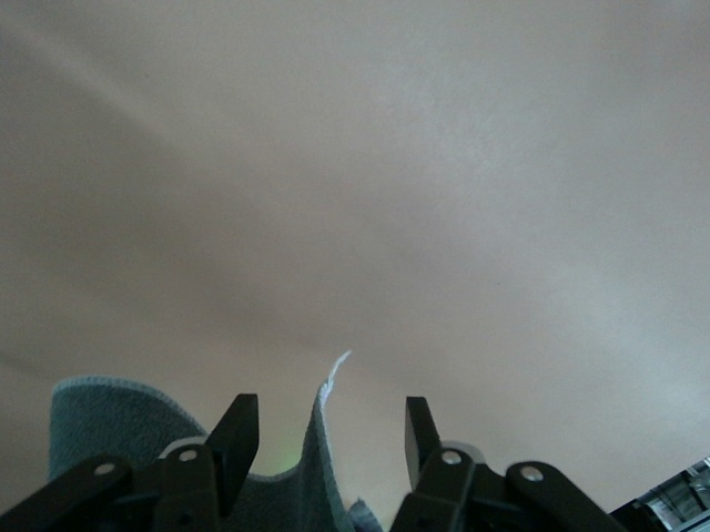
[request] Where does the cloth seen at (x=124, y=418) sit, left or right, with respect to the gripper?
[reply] left
